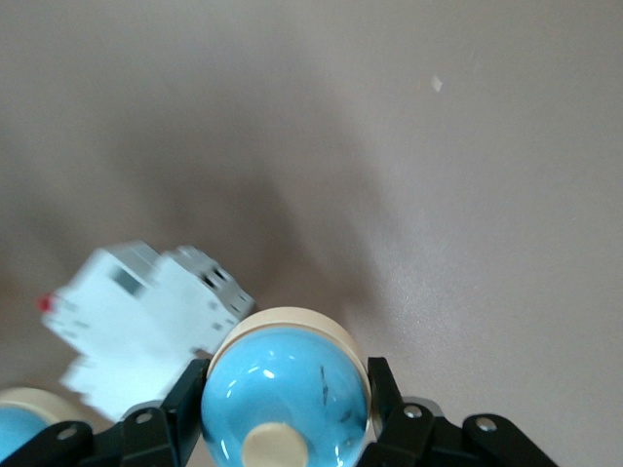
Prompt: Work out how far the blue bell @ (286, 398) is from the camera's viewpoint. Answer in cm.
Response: 11.5 cm

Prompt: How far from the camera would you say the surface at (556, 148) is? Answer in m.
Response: 0.185 m

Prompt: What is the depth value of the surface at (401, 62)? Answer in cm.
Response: 18.3 cm

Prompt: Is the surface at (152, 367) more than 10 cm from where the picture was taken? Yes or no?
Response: Yes

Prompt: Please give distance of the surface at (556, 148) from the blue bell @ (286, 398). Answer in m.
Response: 0.173 m

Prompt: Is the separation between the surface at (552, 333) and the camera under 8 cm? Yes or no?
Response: No

